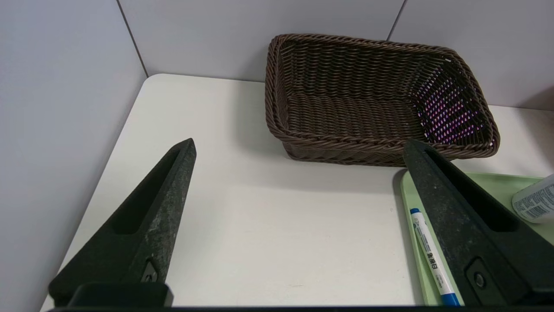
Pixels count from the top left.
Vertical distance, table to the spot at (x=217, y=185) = 0.00 m
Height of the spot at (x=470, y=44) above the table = 0.12 m
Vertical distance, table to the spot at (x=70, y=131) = 0.08 m
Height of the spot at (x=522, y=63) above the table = 0.09 m
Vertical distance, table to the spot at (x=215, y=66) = 0.03 m
